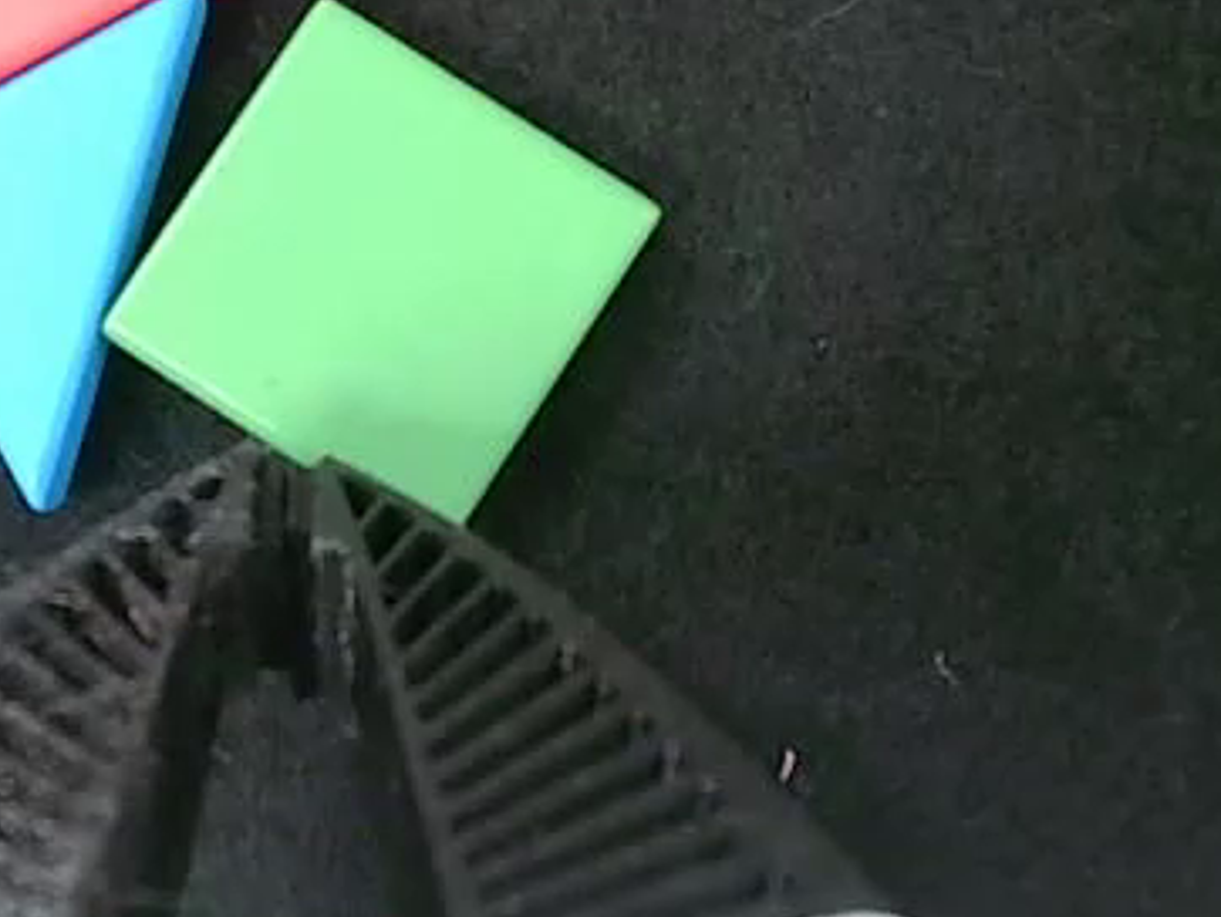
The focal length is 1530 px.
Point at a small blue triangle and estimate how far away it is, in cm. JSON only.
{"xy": [11, 203], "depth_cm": 13.0}
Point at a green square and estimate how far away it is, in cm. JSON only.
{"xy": [386, 264], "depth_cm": 12.8}
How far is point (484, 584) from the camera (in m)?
0.106
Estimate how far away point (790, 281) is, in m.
0.138
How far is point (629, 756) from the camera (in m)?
0.091
